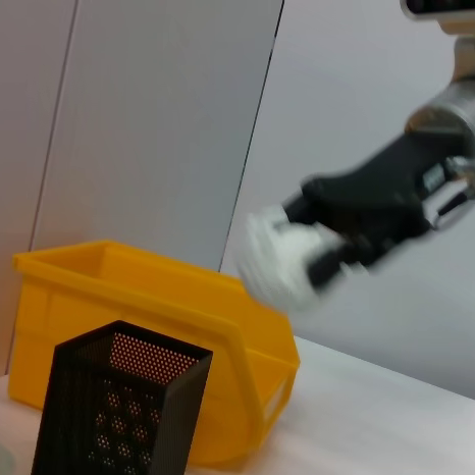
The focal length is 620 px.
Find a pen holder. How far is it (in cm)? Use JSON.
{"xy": [114, 418], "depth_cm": 35.3}
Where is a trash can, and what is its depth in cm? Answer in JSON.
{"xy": [165, 326], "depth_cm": 46.2}
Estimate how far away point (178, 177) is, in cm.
73.5
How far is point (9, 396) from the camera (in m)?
0.512
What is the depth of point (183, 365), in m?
0.417
